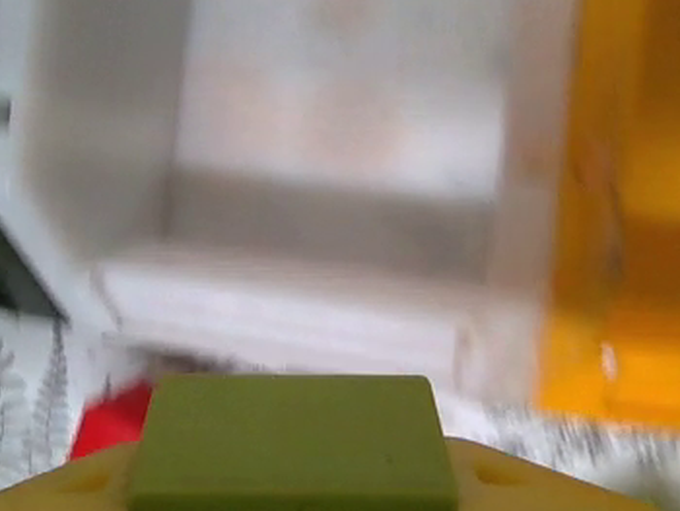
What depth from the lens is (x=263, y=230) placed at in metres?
0.23

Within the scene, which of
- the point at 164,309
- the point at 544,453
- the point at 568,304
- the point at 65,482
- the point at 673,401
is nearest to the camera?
the point at 65,482

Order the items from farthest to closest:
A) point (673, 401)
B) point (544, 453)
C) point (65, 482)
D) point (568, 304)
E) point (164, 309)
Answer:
point (544, 453) > point (164, 309) > point (673, 401) > point (568, 304) > point (65, 482)

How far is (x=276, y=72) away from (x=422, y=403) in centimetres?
15.5

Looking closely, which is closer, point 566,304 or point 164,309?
point 566,304

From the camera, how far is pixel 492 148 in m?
0.21

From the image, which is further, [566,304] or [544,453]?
[544,453]

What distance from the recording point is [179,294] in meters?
0.19

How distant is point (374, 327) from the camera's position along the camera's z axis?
18.0cm

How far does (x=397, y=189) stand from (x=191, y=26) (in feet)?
0.27

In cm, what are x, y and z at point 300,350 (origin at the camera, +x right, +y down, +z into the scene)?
(-1.0, 2.4, 19.4)

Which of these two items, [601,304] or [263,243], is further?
[263,243]

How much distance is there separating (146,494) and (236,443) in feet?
0.04

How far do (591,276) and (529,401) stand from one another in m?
0.05

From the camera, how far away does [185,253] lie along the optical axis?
0.21 metres

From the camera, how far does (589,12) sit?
0.13m

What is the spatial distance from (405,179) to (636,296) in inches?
2.63

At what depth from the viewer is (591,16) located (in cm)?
13.0

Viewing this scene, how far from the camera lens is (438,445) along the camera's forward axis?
0.08 meters

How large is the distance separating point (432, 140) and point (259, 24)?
63 mm

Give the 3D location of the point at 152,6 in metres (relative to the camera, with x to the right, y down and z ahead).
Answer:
(-0.052, -0.069, 0.202)

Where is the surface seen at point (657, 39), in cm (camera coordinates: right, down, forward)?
(8.1, -5.5, 19.6)

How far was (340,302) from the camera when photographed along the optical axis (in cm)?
18.0
